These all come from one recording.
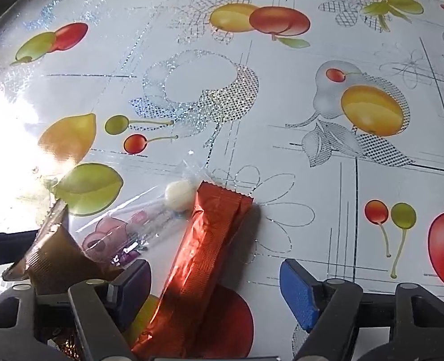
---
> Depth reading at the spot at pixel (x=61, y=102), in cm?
26.3 cm
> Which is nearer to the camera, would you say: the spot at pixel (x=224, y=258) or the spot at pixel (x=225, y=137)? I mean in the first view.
the spot at pixel (x=224, y=258)
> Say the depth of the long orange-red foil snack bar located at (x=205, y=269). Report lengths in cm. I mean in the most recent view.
17.2 cm
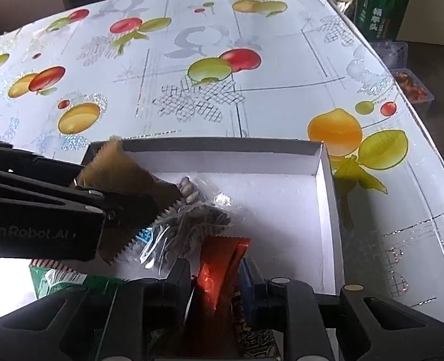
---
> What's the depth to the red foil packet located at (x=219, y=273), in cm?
13.7 cm
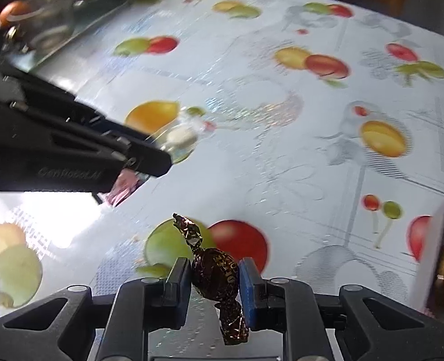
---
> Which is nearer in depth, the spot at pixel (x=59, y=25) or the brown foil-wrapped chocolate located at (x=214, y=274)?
the brown foil-wrapped chocolate located at (x=214, y=274)
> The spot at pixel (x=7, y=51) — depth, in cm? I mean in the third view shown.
45.7 cm
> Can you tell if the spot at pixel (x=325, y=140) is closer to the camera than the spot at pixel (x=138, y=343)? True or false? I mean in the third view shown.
false
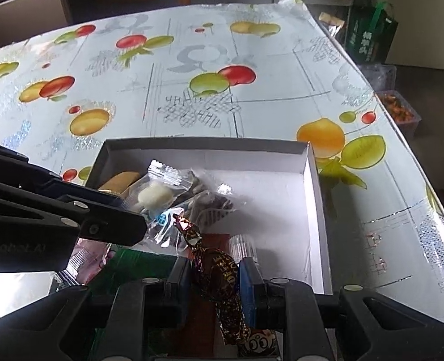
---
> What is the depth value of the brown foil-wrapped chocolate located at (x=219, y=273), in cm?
13.9 cm
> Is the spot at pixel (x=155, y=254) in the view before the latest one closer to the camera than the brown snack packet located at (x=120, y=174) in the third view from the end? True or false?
false
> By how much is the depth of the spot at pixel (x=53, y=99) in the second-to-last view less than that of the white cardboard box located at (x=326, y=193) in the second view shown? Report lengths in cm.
5.7 cm
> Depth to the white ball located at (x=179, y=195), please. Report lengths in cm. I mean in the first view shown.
20.4 cm
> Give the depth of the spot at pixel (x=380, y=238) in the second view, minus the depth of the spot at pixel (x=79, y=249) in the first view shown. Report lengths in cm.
6.5 cm
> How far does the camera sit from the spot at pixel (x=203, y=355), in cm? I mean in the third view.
19.4 cm
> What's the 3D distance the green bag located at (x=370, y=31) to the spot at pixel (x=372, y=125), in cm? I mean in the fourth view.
125.6 cm
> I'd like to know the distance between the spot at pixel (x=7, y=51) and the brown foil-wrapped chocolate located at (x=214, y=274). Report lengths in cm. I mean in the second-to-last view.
55.3 cm
